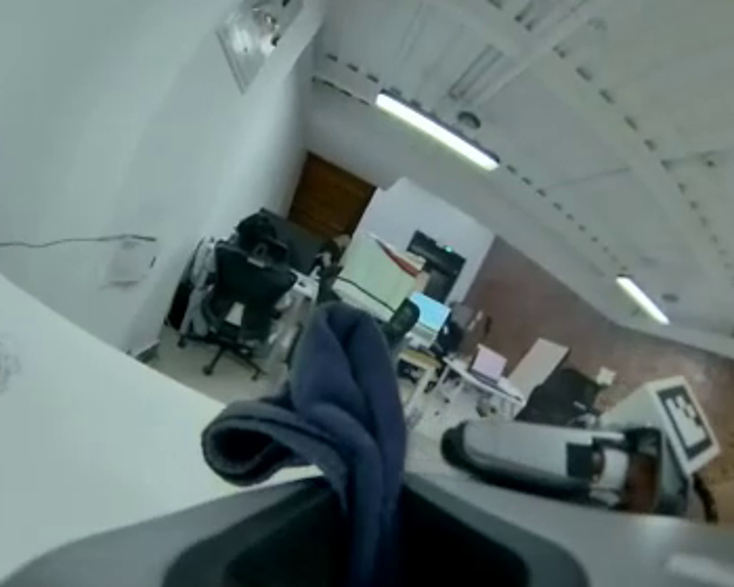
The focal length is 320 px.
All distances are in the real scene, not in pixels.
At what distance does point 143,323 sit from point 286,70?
1.62m

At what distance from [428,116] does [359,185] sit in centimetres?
234.8

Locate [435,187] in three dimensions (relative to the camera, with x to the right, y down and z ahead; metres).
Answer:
(0.826, -1.290, 3.729)

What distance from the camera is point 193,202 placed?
1.42 metres

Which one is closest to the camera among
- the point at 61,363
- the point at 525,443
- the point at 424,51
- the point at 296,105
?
the point at 525,443

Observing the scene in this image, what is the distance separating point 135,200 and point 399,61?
250.6 cm

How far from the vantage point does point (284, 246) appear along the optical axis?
1769 millimetres

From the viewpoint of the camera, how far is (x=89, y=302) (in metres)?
0.89

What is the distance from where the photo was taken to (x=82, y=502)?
167 mm

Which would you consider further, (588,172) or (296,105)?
(296,105)

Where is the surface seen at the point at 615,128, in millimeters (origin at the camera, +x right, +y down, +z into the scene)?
(1675, -1138, 1718)

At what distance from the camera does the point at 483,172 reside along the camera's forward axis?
3.37 meters

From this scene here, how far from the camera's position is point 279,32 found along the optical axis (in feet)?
4.14

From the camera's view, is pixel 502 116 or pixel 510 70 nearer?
pixel 510 70

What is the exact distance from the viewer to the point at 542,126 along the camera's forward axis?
7.634 ft

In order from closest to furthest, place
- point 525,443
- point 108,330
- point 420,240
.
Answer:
point 525,443 < point 108,330 < point 420,240

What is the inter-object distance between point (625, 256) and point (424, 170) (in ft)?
9.01

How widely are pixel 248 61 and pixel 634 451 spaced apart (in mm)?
1652

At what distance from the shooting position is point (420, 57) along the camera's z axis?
227.8 cm

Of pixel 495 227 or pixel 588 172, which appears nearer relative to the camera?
pixel 588 172

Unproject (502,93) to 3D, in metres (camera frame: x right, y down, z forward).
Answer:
(1.073, -1.602, 2.212)

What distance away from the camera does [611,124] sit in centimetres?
170.8

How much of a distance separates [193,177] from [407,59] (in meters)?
2.13
